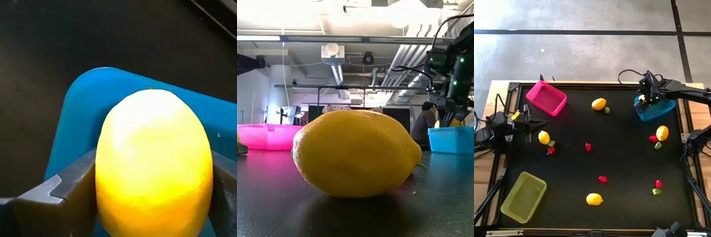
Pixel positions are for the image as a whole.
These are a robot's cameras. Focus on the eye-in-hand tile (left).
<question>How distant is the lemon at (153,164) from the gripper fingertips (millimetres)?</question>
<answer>It measures 30 mm.</answer>
